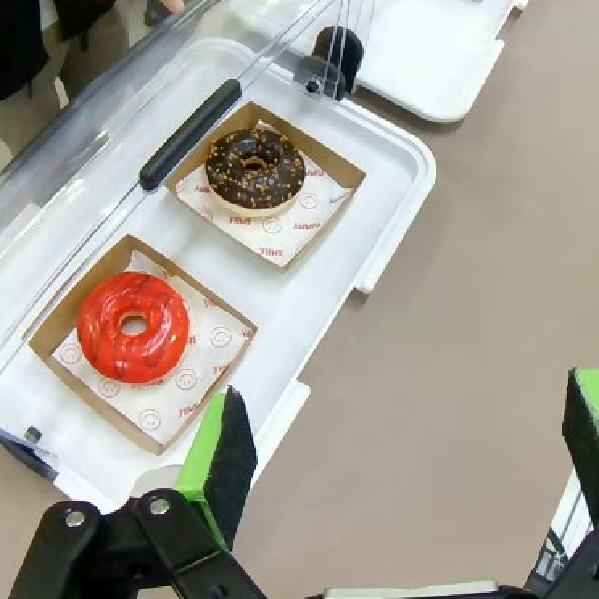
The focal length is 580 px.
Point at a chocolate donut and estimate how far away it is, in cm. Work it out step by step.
Location: (253, 165)
Edges: (209, 184), (301, 161)
Size in pixels = √((301 - 209)² + (184 - 161)²) = 95 px
True size ≈ 8.9 cm
Depth = focal length · true size / size in pixels = 580 · 8.9 / 95 = 54.3 cm
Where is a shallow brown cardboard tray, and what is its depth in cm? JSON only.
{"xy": [115, 261], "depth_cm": 47.0}
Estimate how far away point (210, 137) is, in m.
0.540
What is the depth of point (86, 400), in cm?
40.7
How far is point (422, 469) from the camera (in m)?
0.458
